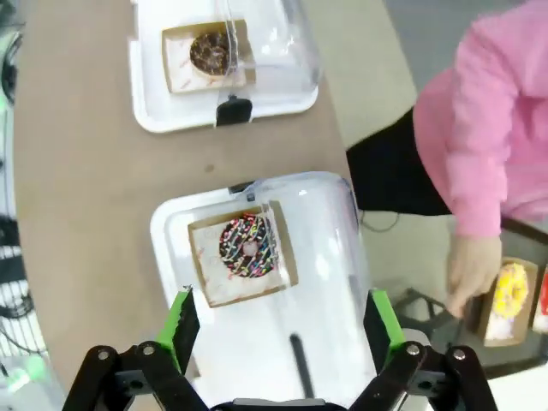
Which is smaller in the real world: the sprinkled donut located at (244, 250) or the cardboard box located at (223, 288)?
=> the sprinkled donut
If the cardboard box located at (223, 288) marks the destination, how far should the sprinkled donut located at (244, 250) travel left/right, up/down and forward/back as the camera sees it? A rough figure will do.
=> 3 cm left, 6 cm down, 1 cm forward
